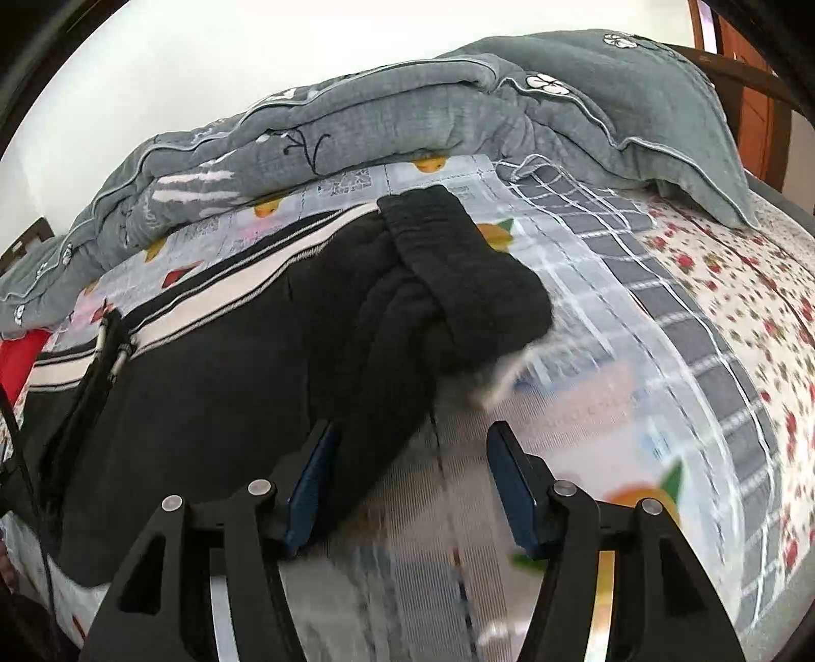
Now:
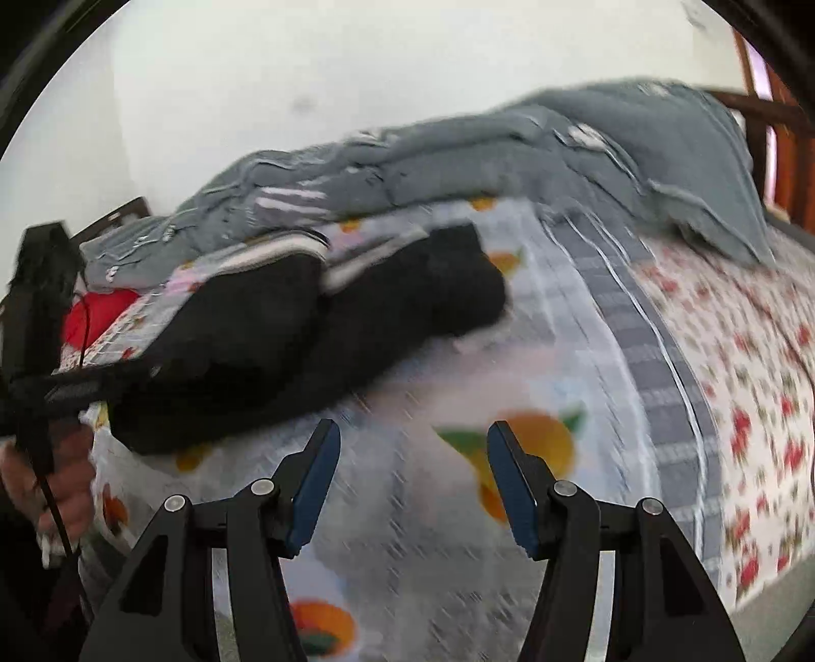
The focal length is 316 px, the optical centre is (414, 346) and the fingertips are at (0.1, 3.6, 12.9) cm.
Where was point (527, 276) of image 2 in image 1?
[531, 260]
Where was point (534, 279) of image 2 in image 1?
[545, 265]
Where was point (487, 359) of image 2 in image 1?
[533, 403]
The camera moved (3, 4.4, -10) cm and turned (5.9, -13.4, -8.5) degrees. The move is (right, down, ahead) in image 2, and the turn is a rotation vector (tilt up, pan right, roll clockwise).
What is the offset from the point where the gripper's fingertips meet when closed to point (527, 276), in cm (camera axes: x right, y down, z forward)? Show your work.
In image 1: (531, 260)
Lens distortion: small
Corrected for the turn = (531, 260) rotated by (-5.9, 13.4, 8.5) degrees = (632, 311)
Shift in x = 632 − 527 = 105 px
Pixels from centre = 632 − 414 = 218 px
Depth = (focal length × move right − pixels from centre × move ahead) ÷ shift = (316 × 3 − 218 × (-10)) ÷ 105 = (948 − (-2180)) ÷ 105 = 3128 ÷ 105 = 29.8 cm
Right of the camera ≈ 11.4 cm
Down from the camera ≈ -7.0 cm
From the fingertips = (right, down, depth) − fingertips = (11.4, -7.0, 29.8) − (0.1, 3.6, 12.9) = (11.3, -10.6, 16.9) cm
Between the fingers? no
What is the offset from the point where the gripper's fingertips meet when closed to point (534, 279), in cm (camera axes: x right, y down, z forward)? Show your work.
In image 1: (545, 265)
Lens distortion: small
Corrected for the turn = (545, 265) rotated by (-5.9, 13.4, 8.5) degrees = (649, 318)
Shift in x = 649 − 534 = 115 px
Pixels from centre = 649 − 414 = 235 px
Depth = (focal length × move right − pixels from centre × move ahead) ÷ shift = (316 × 3 − 235 × (-10)) ÷ 115 = (948 − (-2350)) ÷ 115 = 3298 ÷ 115 = 28.7 cm
Right of the camera ≈ 11.7 cm
Down from the camera ≈ -6.6 cm
From the fingertips = (right, down, depth) − fingertips = (11.7, -6.6, 28.7) − (0.1, 3.6, 12.9) = (11.6, -10.2, 15.8) cm
Between the fingers? no
